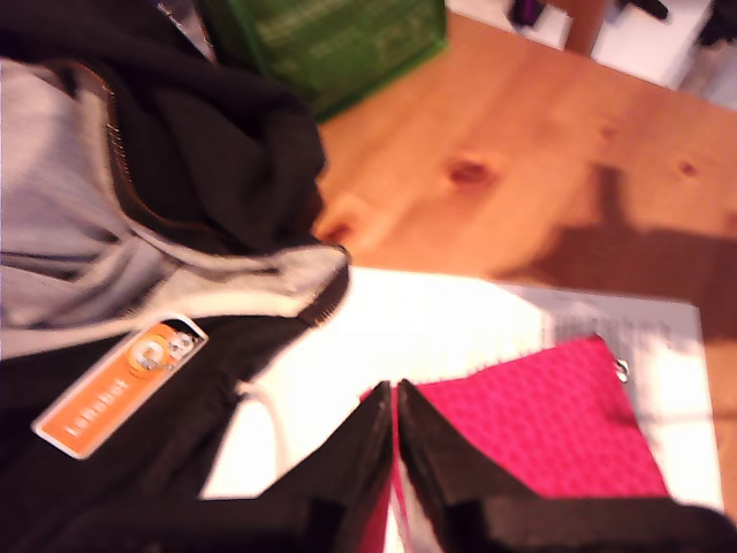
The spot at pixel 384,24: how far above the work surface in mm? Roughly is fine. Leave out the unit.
59

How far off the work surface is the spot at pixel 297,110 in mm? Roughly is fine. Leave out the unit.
69

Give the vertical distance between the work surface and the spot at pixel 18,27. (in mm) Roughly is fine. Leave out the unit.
142

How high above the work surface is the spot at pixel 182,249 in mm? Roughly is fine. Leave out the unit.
36

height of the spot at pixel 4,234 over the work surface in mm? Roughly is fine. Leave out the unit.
105

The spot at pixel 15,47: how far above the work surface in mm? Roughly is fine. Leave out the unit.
127

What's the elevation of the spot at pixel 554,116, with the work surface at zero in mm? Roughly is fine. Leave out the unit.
0

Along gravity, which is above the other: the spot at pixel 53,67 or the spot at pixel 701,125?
spot at pixel 53,67

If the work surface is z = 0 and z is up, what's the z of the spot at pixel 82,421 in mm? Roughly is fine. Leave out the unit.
18

